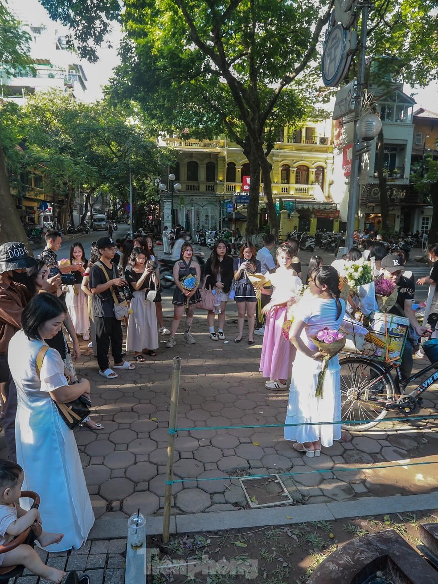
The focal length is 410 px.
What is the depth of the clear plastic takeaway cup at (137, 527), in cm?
225.0
